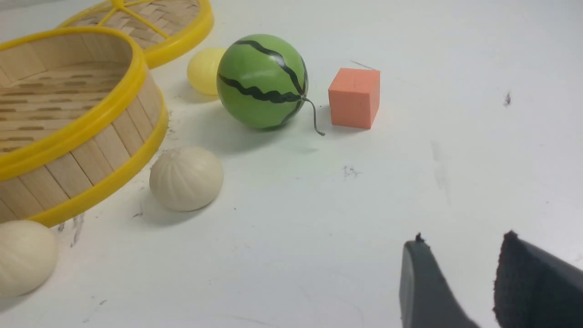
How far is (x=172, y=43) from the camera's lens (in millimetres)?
480

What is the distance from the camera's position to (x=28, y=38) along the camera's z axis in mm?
427

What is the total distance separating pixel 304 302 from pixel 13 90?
38.7 cm

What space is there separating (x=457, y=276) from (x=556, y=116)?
171 mm

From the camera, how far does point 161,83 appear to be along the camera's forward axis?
45.4 cm

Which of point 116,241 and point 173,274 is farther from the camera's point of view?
point 116,241

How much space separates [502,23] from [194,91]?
329 millimetres

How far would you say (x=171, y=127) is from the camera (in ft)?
1.285

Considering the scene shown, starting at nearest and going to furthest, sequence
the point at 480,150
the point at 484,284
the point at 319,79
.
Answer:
1. the point at 484,284
2. the point at 480,150
3. the point at 319,79

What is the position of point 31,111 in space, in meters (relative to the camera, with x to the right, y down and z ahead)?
(-0.255, -0.057, 0.395)

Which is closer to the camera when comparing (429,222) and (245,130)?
(429,222)

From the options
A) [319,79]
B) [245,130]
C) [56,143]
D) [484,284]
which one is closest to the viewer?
[484,284]

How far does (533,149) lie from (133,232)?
0.301m

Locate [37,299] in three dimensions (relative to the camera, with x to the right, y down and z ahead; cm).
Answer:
(-17.6, 8.6, 27.7)

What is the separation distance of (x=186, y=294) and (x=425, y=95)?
25.7cm

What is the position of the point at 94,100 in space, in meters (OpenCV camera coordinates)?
(-0.194, -0.067, 0.391)

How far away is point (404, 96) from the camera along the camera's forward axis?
37.2cm

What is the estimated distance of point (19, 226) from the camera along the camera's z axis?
27.9 centimetres

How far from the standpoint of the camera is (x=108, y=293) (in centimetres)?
27.3

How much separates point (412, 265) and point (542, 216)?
0.700 ft

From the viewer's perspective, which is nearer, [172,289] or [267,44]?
[172,289]

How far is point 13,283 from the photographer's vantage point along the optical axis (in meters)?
0.266

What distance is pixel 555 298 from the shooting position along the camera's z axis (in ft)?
0.273
